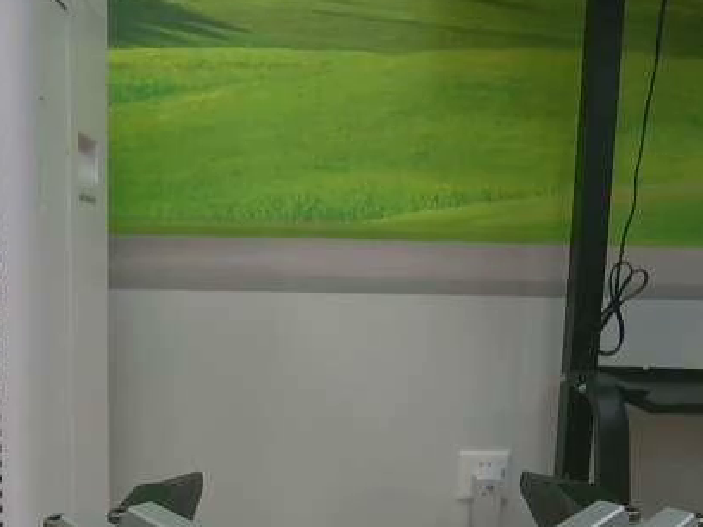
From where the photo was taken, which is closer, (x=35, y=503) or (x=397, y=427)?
(x=35, y=503)

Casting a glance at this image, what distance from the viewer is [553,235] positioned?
1110 mm

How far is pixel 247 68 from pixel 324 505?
27.79 inches

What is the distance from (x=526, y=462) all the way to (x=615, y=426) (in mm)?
273

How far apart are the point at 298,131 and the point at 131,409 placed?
51.1cm

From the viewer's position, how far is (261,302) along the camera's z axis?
3.520 feet

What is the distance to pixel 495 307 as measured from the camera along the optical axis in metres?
1.105

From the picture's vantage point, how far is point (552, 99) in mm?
1105

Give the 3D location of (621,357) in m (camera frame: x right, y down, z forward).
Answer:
(0.444, 0.157, 1.127)

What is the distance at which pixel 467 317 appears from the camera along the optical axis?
1102 millimetres

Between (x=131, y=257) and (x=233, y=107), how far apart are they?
279 mm

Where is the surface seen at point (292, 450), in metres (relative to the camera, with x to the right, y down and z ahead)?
(-0.097, 0.305, 1.084)

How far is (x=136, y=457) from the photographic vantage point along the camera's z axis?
3.483ft

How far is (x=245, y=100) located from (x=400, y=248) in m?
0.330

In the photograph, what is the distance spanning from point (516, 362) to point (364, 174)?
0.390m

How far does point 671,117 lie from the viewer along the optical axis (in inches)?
44.14

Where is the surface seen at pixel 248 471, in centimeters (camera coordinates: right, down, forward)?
(-16.8, 33.9, 107.9)

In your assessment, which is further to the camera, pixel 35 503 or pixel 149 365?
pixel 149 365

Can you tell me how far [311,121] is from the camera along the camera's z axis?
1074 millimetres

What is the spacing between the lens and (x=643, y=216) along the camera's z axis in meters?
1.122

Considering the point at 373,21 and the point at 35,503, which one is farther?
the point at 373,21
